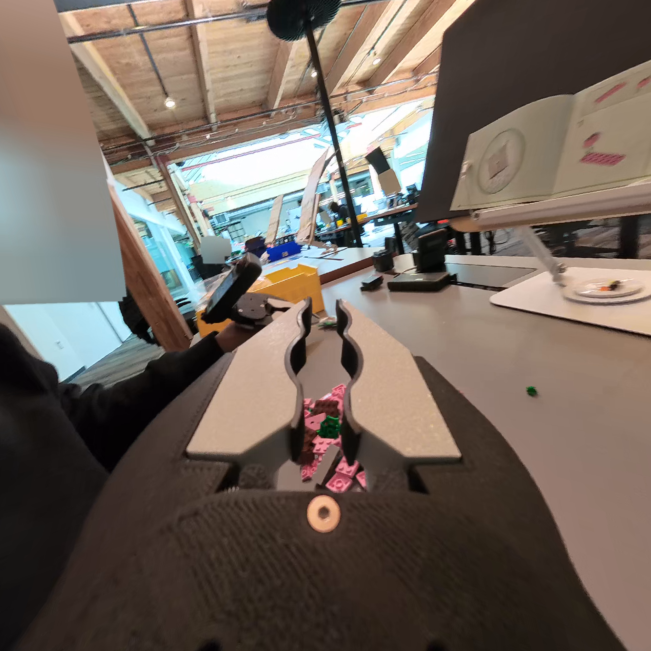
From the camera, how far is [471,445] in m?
0.066

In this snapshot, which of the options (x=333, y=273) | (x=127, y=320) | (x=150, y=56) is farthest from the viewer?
(x=150, y=56)

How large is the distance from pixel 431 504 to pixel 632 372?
306 millimetres

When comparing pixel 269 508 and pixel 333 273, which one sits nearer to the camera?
pixel 269 508

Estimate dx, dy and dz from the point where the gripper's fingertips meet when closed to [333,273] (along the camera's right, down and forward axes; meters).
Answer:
(0.029, -0.166, 0.803)

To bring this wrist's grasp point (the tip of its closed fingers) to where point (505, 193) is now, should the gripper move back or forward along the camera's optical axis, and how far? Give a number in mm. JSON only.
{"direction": "forward", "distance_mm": 185}

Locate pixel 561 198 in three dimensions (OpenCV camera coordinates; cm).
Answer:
(23.8, -12.8, 27.5)

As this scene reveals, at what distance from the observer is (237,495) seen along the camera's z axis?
5.2 cm

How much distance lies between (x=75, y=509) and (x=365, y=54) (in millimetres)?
6970

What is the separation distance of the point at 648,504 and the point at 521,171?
328 millimetres

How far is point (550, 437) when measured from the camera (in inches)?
8.05

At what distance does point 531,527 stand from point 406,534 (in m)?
0.025

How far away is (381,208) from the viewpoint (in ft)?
13.910

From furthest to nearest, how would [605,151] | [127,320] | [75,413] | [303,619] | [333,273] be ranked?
1. [127,320]
2. [333,273]
3. [75,413]
4. [605,151]
5. [303,619]

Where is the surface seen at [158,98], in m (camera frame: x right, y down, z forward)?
(-2.692, -3.664, 4.402)

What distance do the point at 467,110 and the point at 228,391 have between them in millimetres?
507

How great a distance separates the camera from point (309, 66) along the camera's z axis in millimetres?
4847

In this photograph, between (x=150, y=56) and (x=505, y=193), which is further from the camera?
(x=150, y=56)

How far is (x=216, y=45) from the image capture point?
370.5 cm

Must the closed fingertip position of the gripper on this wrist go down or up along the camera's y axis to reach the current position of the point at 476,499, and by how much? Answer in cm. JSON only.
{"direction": "down", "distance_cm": 5.0}

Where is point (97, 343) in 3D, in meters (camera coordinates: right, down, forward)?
(-3.563, 0.283, 4.268)

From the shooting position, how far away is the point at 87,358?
12.949 ft

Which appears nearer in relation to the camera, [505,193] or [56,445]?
[56,445]

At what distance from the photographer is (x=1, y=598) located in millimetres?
175

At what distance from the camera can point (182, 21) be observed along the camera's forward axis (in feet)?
8.735

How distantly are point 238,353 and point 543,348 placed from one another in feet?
1.107

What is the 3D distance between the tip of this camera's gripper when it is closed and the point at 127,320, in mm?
2449
